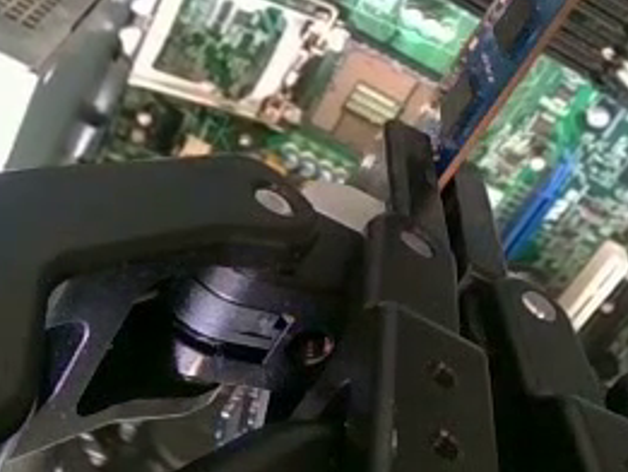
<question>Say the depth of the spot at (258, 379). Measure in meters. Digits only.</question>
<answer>0.112</answer>
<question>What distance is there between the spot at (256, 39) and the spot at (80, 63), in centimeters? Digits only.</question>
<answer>9.0</answer>
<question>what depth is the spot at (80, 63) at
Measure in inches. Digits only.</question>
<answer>11.0</answer>
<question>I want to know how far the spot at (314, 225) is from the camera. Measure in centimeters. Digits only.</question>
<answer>11.9</answer>
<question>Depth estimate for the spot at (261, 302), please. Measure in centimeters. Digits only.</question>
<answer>11.1</answer>
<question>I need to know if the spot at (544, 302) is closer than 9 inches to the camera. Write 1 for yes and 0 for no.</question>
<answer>1</answer>
